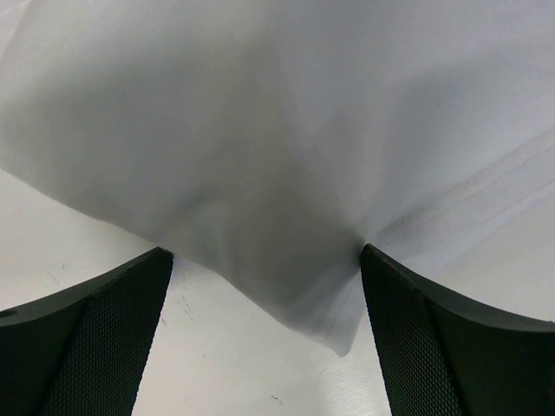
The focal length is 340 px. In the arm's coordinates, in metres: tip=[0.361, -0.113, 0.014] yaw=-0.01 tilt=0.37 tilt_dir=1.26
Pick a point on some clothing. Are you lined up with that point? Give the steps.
Clothing: at (287, 217)
Spot straight below the gripper: (263, 248)
Error right in the image ≈ 0.011 m
Error up in the image ≈ 0.016 m
Image right, in the arm's axes = (cos(yaw), sin(yaw)) = (cos(-0.01), sin(-0.01)) = (1.000, -0.010)
Image up, in the arm's axes = (-sin(yaw), cos(yaw)) = (0.010, 1.000)
Move = error right · image right + error up · image up = 0.011 · (1.000, -0.010) + 0.016 · (0.010, 1.000) = (0.011, 0.016) m
New position = tip + move = (0.361, -0.113) + (0.011, 0.016) = (0.372, -0.097) m
Distance to move = √(0.011² + 0.016²) = 0.019 m
Lined up (within 0.02 m)? 0.019 < 0.02, so yes
